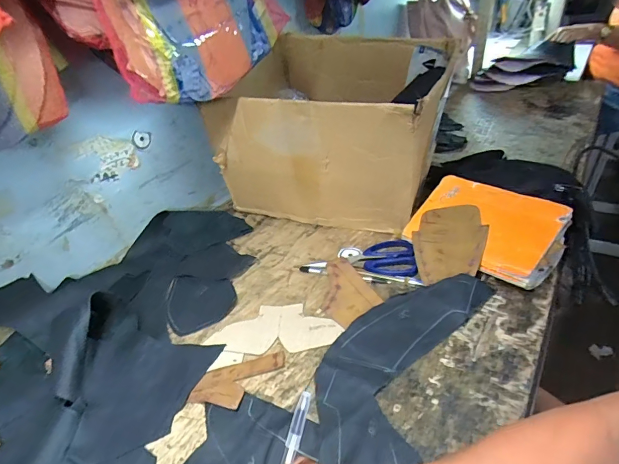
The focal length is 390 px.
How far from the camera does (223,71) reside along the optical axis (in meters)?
0.540

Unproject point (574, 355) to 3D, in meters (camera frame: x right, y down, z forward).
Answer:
(0.932, 0.434, 1.358)

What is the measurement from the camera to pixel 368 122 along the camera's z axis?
543 mm

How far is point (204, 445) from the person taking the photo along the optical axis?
0.398 metres

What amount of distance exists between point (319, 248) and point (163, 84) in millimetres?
338

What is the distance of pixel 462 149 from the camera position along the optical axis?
2.971ft

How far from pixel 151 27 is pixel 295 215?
377 mm

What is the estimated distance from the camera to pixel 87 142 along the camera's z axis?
58.7cm

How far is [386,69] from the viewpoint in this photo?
800 mm

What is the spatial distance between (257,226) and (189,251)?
13.6 centimetres

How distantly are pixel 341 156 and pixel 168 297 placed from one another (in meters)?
0.341

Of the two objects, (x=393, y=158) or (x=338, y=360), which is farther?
(x=393, y=158)

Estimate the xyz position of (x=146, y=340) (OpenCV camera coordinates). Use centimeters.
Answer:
(-21.9, 14.6, 52.0)

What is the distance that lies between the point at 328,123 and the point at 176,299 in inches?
13.72

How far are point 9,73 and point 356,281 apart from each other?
483 millimetres

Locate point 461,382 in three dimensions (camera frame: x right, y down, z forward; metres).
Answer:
(0.167, 0.166, 0.426)

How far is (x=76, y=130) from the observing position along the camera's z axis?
56.9 centimetres

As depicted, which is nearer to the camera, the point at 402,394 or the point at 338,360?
the point at 402,394

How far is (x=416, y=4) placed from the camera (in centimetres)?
122.6

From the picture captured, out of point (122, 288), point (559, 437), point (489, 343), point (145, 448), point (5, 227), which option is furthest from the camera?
point (122, 288)

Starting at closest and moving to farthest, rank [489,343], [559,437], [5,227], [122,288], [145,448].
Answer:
[559,437] → [145,448] → [489,343] → [5,227] → [122,288]

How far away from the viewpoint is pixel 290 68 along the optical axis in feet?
2.778

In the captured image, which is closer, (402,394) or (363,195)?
(402,394)
